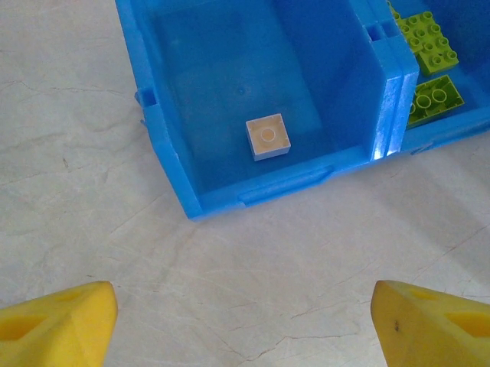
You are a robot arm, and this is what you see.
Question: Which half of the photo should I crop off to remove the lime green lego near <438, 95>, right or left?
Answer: Right

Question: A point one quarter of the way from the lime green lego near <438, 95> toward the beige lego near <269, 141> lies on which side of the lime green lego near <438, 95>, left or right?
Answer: Left

